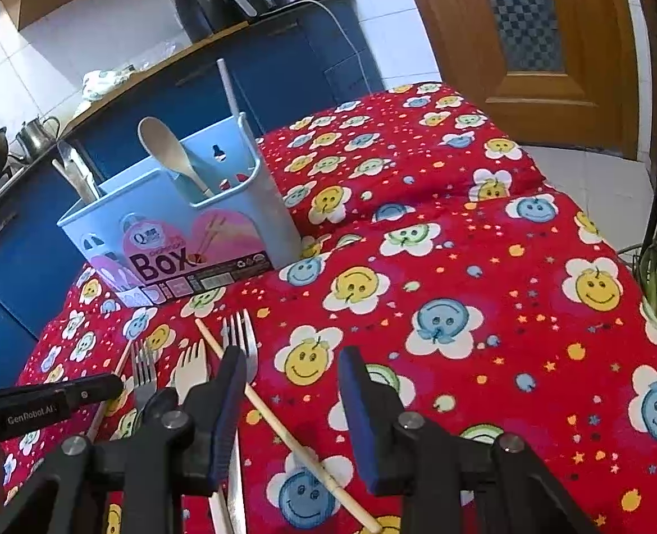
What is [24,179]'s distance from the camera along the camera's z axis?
495 mm

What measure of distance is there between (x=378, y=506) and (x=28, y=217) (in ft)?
2.620

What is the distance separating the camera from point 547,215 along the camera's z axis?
0.610ft

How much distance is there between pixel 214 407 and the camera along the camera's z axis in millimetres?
83

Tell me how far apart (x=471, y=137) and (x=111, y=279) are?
355mm

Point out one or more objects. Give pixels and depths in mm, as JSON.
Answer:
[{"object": "wooden spoon", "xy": [168, 149], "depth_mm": 243}, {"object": "forks", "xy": [241, 334], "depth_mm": 210}, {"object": "table", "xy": [514, 272], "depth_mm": 169}, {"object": "box", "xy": [177, 227], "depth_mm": 231}]

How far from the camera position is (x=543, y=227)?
18.2cm

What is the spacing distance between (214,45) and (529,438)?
103.8 cm

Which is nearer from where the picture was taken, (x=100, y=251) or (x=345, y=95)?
(x=100, y=251)

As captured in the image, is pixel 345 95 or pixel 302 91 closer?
pixel 302 91

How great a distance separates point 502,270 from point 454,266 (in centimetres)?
2.9

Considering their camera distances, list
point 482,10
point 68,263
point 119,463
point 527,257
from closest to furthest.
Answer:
point 119,463 < point 527,257 < point 68,263 < point 482,10

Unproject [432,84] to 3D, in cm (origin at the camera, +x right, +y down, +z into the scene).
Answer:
(15.8, -26.3, 43.6)

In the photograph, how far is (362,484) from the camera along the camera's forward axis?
12.0 centimetres

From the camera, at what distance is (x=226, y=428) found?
8.2 cm

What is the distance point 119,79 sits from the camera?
607 millimetres

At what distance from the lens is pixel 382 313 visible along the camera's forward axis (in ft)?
0.608

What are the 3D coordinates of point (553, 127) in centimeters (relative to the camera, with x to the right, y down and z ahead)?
(92.1, -54.9, 108.6)
